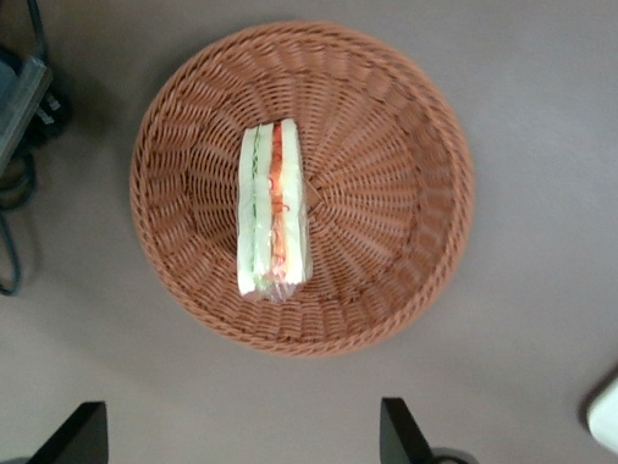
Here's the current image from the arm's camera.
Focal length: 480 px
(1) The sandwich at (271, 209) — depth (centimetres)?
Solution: Approximately 36.8 cm.
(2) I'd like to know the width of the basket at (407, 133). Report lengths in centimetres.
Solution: Probably around 29.0 cm.
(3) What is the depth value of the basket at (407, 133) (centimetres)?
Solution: About 42.3 cm.
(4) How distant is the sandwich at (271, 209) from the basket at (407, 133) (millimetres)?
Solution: Estimated: 146 mm.
